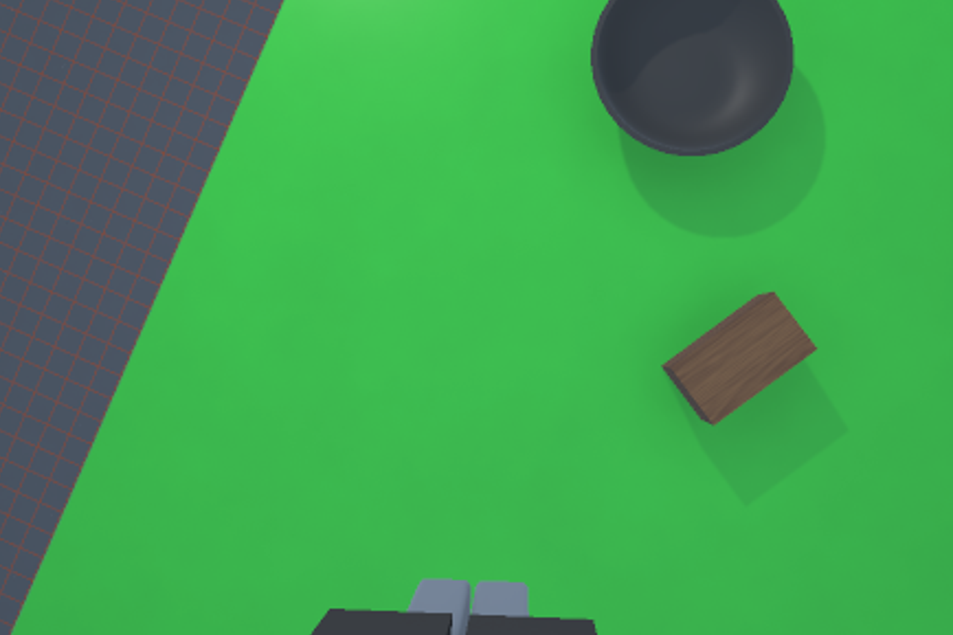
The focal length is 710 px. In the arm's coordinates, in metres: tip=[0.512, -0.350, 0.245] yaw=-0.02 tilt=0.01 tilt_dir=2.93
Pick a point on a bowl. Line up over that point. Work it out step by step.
Bowl: at (692, 56)
Going straight down, the gripper lands at: (506, 459)
Offset right in the image ≈ 0.089 m
Offset up in the image ≈ 0.212 m
Image right, in the arm's axes = (cos(yaw), sin(yaw)) = (cos(-0.02), sin(-0.02)) = (1.000, -0.020)
Image up, in the arm's axes = (-sin(yaw), cos(yaw)) = (0.020, 1.000)
Move = offset right × image right + offset up × image up = 0.089 × (1.000, -0.020) + 0.212 × (0.020, 1.000) = (0.093, 0.210) m
Target = tip + move = (0.512, -0.350) + (0.093, 0.210) = (0.605, -0.140) m
Length of the move = √(0.093² + 0.210²) = 0.230 m
Lined up before the move (within 0.02 m)? 0.230 ≥ 0.02, so no
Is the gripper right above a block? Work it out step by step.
Block: at (738, 357)
Going straight down, the gripper lands at: (506, 459)
Offset right in the image ≈ 0.110 m
Offset up in the image ≈ 0.057 m
Image right, in the arm's axes = (cos(yaw), sin(yaw)) = (cos(-0.02), sin(-0.02)) = (1.000, -0.020)
Image up, in the arm's axes = (-sin(yaw), cos(yaw)) = (0.020, 1.000)
Move = offset right × image right + offset up × image up = 0.110 × (1.000, -0.020) + 0.057 × (0.020, 1.000) = (0.111, 0.055) m
Target = tip + move = (0.512, -0.350) + (0.111, 0.055) = (0.623, -0.295) m
Length of the move = √(0.111² + 0.055²) = 0.124 m
Lined up (within 0.02 m)? 0.124 ≥ 0.02, so no
